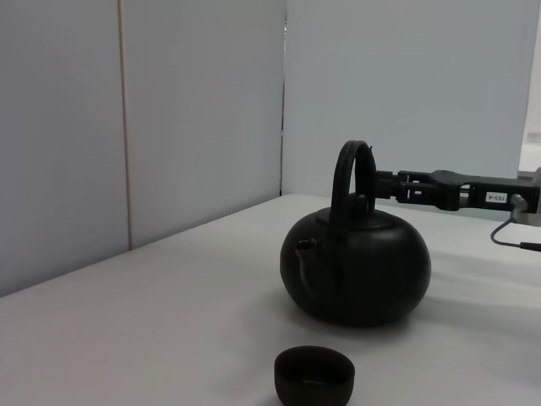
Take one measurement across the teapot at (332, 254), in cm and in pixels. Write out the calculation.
Real size: about 11.4 cm
Edges: (284, 282), (397, 217)
Size in the image = sqrt((397 - 284)^2 + (282 - 217)^2) = 130 px
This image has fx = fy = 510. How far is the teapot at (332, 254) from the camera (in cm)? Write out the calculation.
Distance = focal length * real size / size in the image = 510 * 11.4 / 130 = 44.7 cm
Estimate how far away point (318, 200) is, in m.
0.933
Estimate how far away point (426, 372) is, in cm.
37.6
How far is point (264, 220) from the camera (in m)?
0.791
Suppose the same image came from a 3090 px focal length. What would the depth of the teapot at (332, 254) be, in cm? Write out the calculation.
Distance = focal length * real size / size in the image = 3090 * 11.4 / 130 = 271.0 cm
